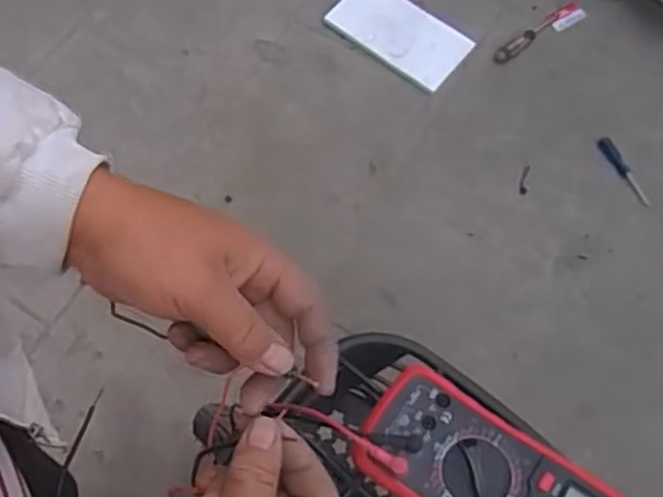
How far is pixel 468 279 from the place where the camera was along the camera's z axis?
1432 mm

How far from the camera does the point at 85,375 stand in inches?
49.38

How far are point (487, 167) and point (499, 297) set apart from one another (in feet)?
0.992

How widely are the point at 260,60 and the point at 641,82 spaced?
882 mm

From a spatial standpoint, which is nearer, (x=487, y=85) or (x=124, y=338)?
(x=124, y=338)

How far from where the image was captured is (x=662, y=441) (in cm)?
139.9

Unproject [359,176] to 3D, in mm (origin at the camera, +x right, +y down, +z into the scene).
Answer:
(52, -150, 1498)

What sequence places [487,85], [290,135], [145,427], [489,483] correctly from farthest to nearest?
[487,85], [290,135], [145,427], [489,483]

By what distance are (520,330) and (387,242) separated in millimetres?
291

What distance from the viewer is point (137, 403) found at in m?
1.265

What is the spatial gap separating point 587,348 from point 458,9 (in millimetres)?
843

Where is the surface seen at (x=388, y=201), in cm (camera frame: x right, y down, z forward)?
(11.0, -9.8, 148.2)

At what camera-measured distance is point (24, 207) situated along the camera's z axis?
31.2 centimetres

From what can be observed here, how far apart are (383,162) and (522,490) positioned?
107.3 centimetres

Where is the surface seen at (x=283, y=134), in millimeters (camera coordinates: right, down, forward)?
(-106, -244, 1508)

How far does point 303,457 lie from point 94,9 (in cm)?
155.8

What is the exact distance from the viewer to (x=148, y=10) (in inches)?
62.60

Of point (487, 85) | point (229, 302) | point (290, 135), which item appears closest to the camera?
point (229, 302)

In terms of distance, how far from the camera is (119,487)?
3.965 ft

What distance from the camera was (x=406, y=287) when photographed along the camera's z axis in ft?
4.570

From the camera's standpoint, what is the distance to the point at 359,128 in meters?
1.552

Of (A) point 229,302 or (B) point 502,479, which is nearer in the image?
(A) point 229,302

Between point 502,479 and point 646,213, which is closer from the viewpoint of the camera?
point 502,479
